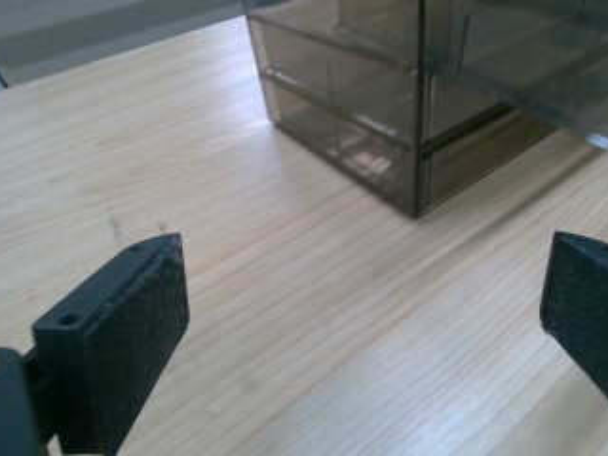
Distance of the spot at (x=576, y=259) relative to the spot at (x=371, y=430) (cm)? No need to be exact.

The vector from the spot at (x=371, y=430) to the spot at (x=576, y=259) has a length of 8 centimetres.

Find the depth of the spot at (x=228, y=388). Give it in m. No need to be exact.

Measured from the camera, the spot at (x=228, y=388) is 0.14 metres away.

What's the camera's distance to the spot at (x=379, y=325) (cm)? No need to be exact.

The range from the camera to the spot at (x=379, y=325) is 15 centimetres.

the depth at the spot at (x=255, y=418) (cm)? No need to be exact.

The spot at (x=255, y=418) is at a depth of 13 centimetres.

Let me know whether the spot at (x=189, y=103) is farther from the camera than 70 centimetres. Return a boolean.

False

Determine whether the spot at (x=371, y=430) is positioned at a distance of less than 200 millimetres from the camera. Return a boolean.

True

